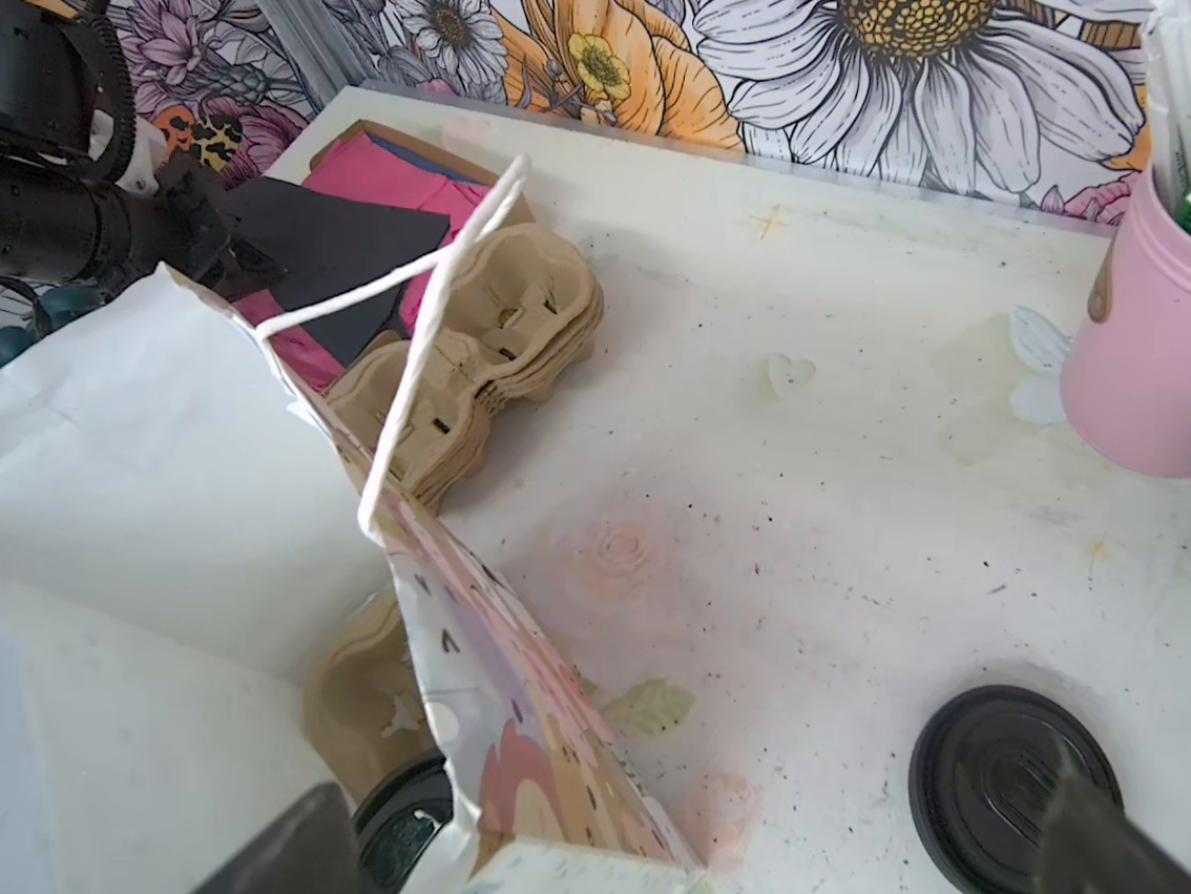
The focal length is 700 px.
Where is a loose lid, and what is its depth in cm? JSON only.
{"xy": [985, 798], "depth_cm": 31.1}
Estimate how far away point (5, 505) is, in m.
0.233
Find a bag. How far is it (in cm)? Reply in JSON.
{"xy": [35, 450], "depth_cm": 22.9}
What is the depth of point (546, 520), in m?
0.460
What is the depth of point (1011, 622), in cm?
37.9
